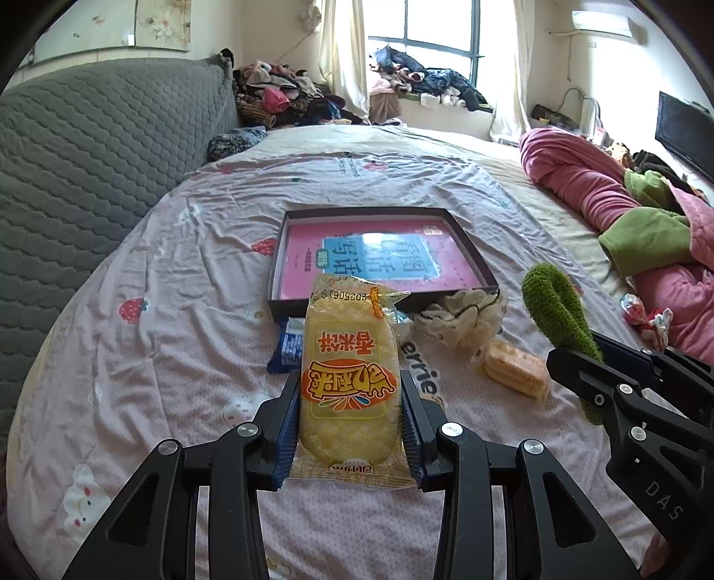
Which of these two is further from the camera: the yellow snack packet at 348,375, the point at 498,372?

Probably the point at 498,372.

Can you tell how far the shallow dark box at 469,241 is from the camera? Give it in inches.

Close to 17 inches.

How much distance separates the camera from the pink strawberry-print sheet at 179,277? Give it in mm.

I'd say 389 millimetres.

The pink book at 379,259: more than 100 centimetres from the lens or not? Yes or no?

no

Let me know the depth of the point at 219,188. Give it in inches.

It's roughly 25 inches from the lens.

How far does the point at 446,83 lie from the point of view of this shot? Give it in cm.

Maybe 212 centimetres.

